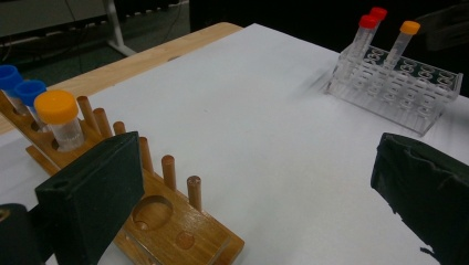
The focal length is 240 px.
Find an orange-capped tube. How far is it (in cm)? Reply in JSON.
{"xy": [55, 106], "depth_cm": 14.2}
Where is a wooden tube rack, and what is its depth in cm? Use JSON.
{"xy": [169, 234], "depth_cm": 13.3}
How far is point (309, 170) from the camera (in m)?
0.284
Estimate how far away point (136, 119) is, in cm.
32.0
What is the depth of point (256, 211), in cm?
24.0
